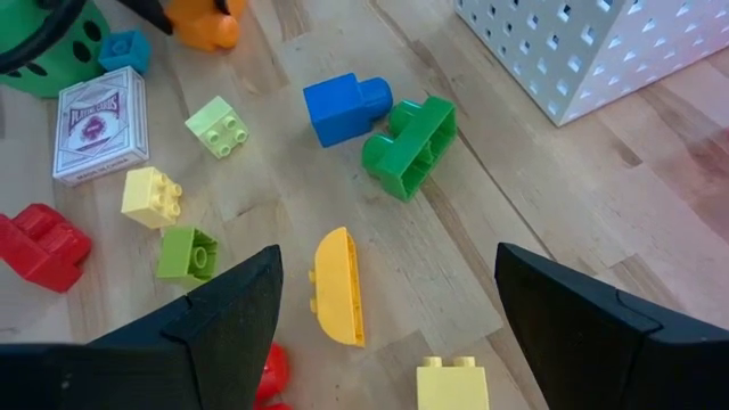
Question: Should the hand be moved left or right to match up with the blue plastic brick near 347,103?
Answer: left

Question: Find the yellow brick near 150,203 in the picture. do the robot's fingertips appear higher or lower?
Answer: lower

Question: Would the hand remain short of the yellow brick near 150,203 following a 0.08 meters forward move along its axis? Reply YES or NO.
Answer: YES

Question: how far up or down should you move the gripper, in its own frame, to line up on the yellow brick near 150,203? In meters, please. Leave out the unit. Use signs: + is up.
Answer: -0.030

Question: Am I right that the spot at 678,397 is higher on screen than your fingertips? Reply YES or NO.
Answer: NO

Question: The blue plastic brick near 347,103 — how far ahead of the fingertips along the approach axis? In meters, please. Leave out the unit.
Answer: 0.162

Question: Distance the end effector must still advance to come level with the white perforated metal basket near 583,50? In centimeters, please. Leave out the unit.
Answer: 12.0

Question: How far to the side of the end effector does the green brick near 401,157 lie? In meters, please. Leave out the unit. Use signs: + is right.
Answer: 0.012

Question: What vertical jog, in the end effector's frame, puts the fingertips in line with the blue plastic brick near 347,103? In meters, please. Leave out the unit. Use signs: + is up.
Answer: 0.031

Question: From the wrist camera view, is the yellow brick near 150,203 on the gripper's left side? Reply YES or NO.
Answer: YES

